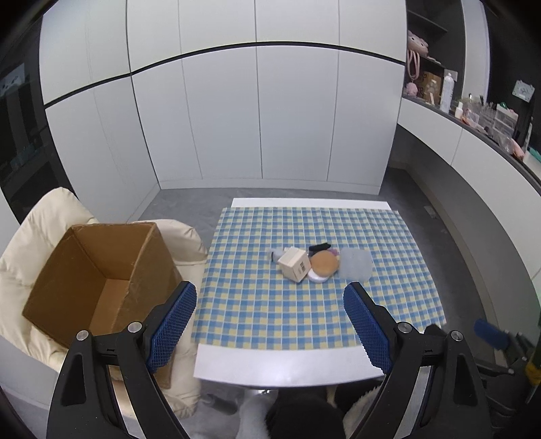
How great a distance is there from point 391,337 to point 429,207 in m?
1.86

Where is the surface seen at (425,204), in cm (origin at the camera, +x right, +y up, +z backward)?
(133.2, 21.4, -140.0)

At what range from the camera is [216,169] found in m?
1.46

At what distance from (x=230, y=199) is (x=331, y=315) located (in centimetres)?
119.5

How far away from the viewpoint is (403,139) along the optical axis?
1623 millimetres

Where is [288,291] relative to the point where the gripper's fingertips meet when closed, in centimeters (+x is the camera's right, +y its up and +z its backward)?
(4.2, -10.1, -30.8)

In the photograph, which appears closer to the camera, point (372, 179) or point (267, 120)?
point (267, 120)

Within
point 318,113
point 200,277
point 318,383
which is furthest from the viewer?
point 318,113

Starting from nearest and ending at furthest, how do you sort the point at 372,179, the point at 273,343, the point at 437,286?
1. the point at 273,343
2. the point at 437,286
3. the point at 372,179

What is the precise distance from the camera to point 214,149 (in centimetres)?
134.3

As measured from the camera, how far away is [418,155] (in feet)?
5.13

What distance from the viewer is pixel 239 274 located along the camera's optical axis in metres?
0.47

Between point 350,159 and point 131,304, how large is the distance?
56.43 inches

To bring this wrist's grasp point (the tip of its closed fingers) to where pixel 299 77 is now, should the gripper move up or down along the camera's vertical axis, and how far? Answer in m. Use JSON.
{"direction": "up", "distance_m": 0.916}

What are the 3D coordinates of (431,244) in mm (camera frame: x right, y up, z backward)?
(1094, -104, -1087)

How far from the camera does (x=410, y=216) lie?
1292 millimetres

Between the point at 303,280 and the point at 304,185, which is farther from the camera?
the point at 304,185

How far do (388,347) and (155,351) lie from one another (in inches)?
3.49

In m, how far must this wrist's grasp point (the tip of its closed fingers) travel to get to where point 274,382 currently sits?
0.29

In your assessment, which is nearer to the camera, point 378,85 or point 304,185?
point 378,85

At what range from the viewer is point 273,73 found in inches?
37.79

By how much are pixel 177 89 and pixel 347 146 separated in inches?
46.94

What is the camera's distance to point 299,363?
32.4 cm

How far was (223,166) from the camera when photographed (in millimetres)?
1437

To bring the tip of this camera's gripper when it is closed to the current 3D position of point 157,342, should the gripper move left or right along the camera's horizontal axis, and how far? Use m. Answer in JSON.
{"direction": "left", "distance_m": 0.043}

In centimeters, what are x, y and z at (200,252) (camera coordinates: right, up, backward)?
(-19.0, -6.3, -54.5)

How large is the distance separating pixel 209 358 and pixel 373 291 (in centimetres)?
38.0
